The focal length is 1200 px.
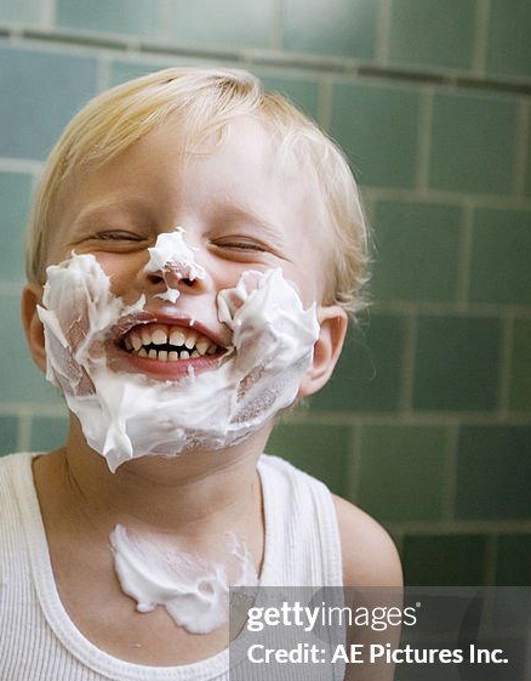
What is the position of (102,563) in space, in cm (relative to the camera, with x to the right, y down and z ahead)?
(-11, 15, 81)

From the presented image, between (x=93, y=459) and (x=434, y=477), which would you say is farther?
(x=434, y=477)

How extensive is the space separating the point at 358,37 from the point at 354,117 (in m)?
0.09

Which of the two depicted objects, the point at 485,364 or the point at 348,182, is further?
the point at 485,364

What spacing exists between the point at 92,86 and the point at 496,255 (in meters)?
0.54

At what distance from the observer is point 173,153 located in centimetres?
80

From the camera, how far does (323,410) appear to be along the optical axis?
1422 mm

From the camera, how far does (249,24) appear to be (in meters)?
1.38

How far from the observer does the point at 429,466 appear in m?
1.48

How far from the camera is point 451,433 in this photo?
1.49 meters

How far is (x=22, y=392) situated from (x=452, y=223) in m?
0.56

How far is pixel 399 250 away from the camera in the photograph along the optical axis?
145cm

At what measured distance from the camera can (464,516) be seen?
150 centimetres

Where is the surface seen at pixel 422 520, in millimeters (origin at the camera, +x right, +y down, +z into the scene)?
(195, 223, 1476)

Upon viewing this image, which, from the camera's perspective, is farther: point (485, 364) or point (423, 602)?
point (485, 364)

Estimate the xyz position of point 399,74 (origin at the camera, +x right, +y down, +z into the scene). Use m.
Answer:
(0.16, -0.31, 1.44)

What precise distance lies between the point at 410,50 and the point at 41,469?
0.80m

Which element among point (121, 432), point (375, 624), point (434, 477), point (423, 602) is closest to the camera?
point (121, 432)

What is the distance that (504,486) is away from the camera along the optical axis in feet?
4.99

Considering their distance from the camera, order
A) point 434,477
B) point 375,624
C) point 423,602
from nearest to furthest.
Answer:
point 375,624 → point 423,602 → point 434,477

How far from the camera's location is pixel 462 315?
4.88 ft

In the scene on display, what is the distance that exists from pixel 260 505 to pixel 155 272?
231mm

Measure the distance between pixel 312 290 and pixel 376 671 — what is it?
0.93 ft
